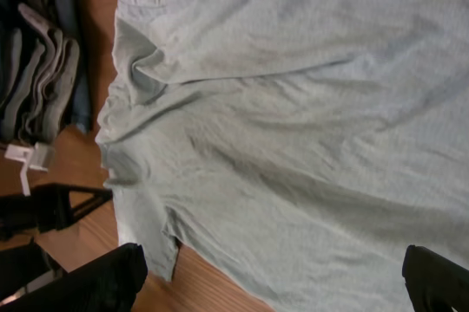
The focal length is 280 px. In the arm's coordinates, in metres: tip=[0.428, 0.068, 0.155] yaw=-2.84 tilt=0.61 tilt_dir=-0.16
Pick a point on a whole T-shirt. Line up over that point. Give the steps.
Whole T-shirt: pixel (326, 135)
Where the gripper would land: (382, 168)
Gap right in the picture ≈ -0.051 m
Gap up in the picture ≈ 0.024 m
Picture right, in the arm's axes = (cos(yaw), sin(yaw)) = (cos(-2.84), sin(-2.84)) = (-0.955, -0.297)
Picture up, in the arm's axes = (-sin(yaw), cos(yaw)) = (0.297, -0.955)
Move = gap right × picture right + gap up × picture up = -0.051 × (-0.955, -0.297) + 0.024 × (0.297, -0.955) = (0.056, -0.008) m
New position = tip + move = (0.428, 0.068) + (0.056, -0.008) = (0.484, 0.060) m
Length of the move = √(0.056² + (-0.008)²) = 0.057 m
Lined up before moving (within 0.02 m)? 0.057 ≥ 0.02, so no
